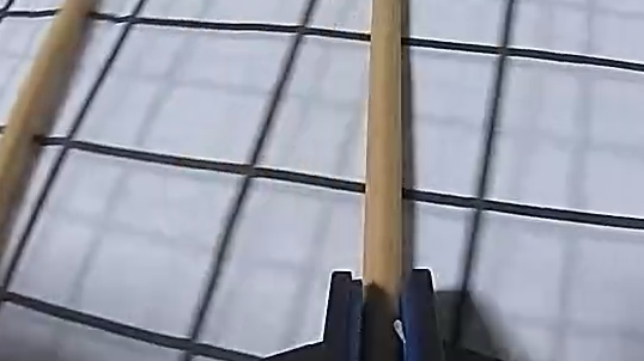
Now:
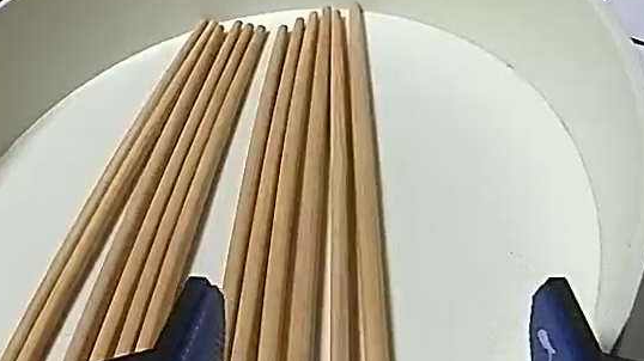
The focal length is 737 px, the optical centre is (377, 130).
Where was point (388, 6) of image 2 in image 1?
out of view
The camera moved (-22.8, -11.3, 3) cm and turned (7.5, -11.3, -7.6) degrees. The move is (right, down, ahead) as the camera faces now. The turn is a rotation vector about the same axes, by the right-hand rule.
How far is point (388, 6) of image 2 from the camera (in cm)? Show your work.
In image 1: out of view, so can't triangulate
Estimated depth ≈ 32.8 cm
